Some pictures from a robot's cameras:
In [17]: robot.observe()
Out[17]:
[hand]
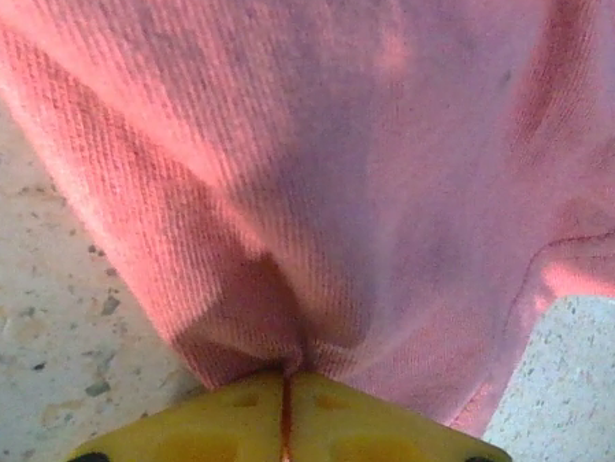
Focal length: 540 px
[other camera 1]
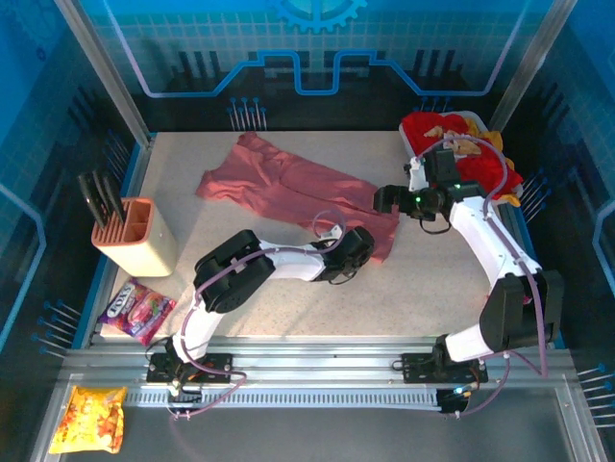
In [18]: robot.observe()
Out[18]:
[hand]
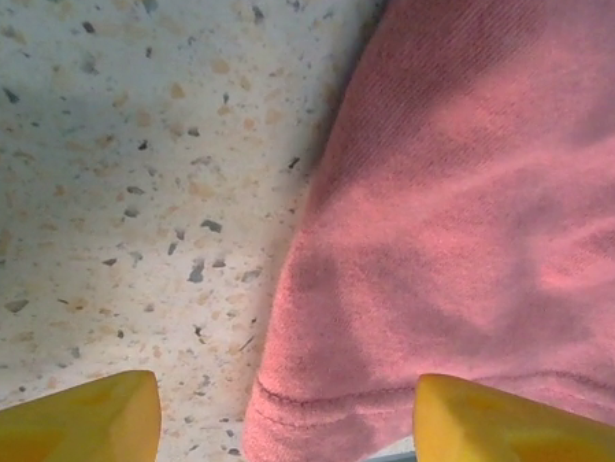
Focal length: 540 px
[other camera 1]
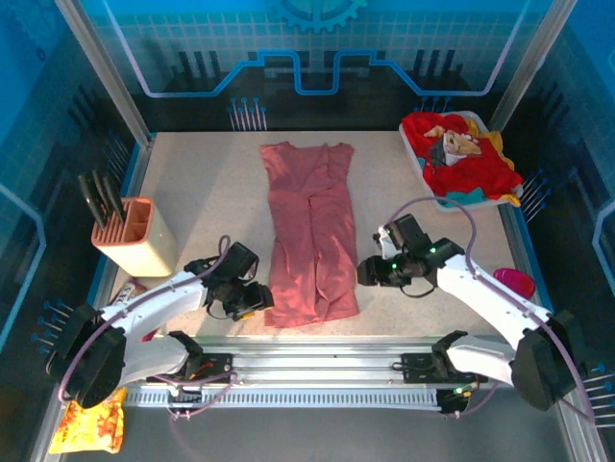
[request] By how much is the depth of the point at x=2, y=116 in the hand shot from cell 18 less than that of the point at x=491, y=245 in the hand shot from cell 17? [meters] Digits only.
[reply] 0.045
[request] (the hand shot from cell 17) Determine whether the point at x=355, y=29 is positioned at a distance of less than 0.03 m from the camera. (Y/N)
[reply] N
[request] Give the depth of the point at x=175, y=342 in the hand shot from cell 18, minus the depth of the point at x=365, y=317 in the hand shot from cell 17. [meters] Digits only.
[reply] 0.027
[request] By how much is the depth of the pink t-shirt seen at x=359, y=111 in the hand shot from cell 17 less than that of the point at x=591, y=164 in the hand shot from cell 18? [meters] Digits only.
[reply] 0.043
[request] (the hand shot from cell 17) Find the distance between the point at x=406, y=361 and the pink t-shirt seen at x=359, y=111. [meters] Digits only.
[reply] 0.063
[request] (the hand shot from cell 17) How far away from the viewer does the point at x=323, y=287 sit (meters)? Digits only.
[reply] 0.075
